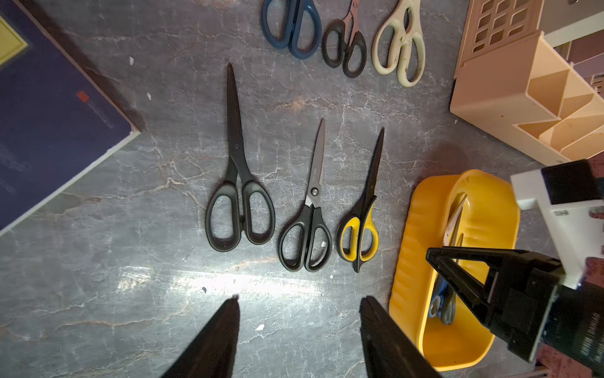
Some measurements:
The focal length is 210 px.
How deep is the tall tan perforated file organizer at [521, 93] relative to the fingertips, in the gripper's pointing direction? 0.204 m
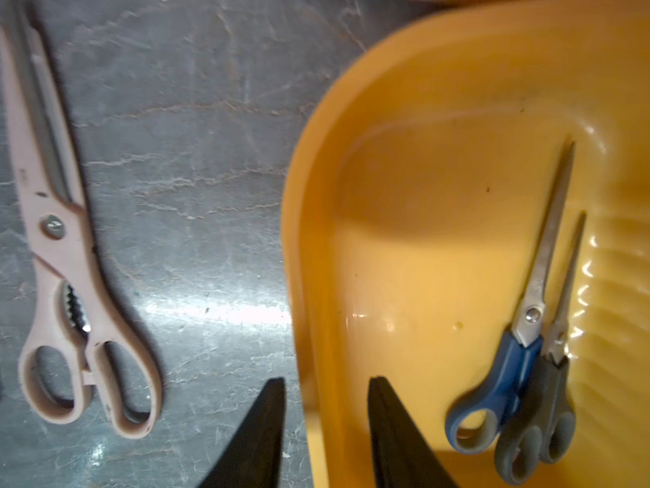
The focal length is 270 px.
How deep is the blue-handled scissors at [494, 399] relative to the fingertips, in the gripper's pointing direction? 0.040 m
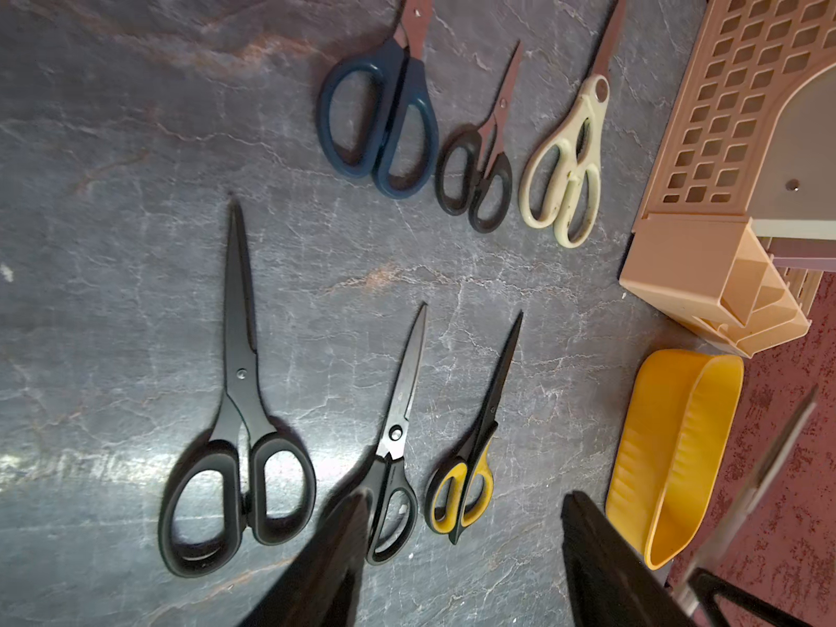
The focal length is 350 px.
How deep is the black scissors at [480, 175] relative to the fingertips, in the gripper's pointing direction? 0.183 m
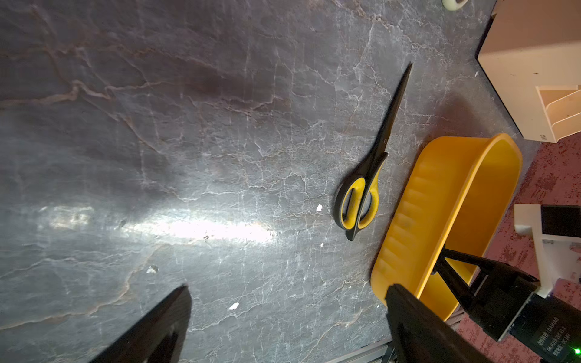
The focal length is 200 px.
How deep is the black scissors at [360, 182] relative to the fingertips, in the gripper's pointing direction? 0.121 m
